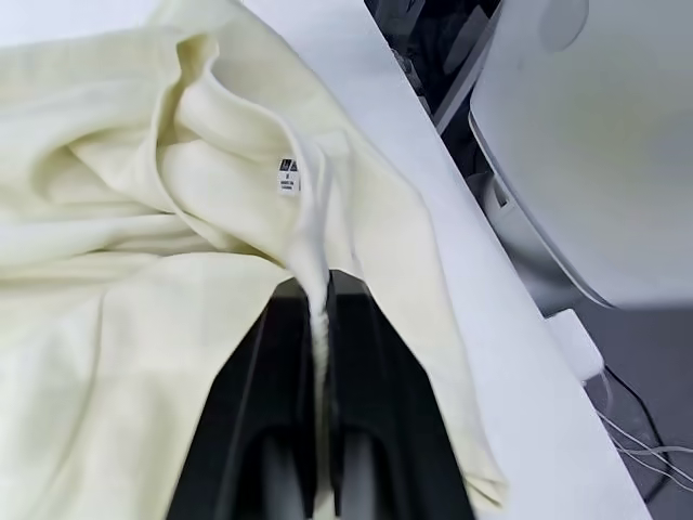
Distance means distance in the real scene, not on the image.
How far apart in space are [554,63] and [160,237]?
0.563 ft

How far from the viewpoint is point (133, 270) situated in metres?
0.119

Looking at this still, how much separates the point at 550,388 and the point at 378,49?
288 millimetres

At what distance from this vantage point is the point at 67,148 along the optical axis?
4.97 inches

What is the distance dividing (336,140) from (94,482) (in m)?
0.158

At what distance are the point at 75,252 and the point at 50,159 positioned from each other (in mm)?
39

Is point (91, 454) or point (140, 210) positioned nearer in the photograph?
point (91, 454)

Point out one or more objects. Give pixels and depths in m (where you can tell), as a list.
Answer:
- cloth [162,218]: 0.124 m
- small white label [288,178]

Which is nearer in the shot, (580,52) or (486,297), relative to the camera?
(580,52)

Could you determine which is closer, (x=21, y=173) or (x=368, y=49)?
(x=21, y=173)

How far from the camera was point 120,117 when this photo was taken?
0.126 metres

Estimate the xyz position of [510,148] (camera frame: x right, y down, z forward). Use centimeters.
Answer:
(8.6, -6.4, 17.0)

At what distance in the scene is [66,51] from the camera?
133mm

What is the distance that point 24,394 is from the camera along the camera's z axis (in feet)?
0.319

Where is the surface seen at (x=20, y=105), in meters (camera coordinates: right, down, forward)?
(-0.128, -0.066, 0.126)

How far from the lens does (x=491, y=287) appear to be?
0.188 meters

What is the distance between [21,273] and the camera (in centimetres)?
11.4

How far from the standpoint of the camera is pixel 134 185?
0.407 feet
